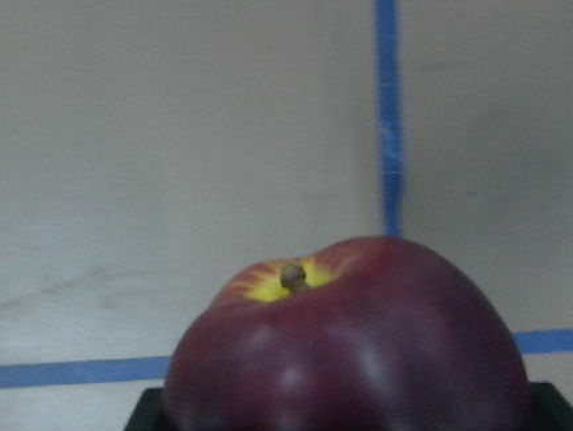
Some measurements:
### Estimate how far from the lens the spot at pixel (x=408, y=53) is. (Unit: centimetres) Return JSON.
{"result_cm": 25.0}

### Which one is more distant from the lens: the spot at pixel (x=165, y=322) or the spot at pixel (x=427, y=274)? Return JSON.
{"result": "spot at pixel (x=165, y=322)"}

### camera to the spot at pixel (x=282, y=309) distance pls
(Unit: centimetres) Return JSON.
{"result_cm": 15.9}

### Depth to the spot at pixel (x=553, y=284), please. (Unit: centimetres) Return JSON.
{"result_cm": 25.9}

### How far into the scene is the spot at pixel (x=172, y=63), counting from the camera, in centimetres? Return JSON.
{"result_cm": 25.3}

### how far away is the spot at pixel (x=464, y=71) from the camera in this shot
(Unit: centimetres) Return JSON.
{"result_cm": 25.0}

### Not the pixel distance, the real one: how far is the spot at pixel (x=172, y=63) from the spot at pixel (x=282, y=309), in centimetres? Return JSON.
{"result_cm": 13.6}

